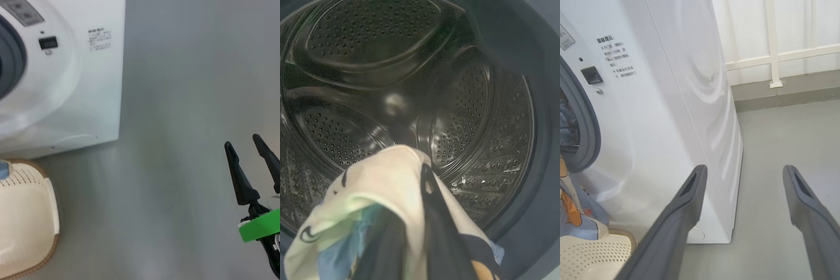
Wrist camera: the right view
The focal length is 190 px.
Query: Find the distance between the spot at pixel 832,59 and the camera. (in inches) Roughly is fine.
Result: 33 inches
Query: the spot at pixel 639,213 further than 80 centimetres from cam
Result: Nope
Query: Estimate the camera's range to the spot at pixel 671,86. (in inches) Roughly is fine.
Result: 11 inches
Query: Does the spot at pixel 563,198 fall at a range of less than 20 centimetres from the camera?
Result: Nope
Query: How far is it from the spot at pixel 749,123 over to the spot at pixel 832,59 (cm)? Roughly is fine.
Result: 55 centimetres
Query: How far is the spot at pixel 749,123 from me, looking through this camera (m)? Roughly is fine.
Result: 0.88 metres
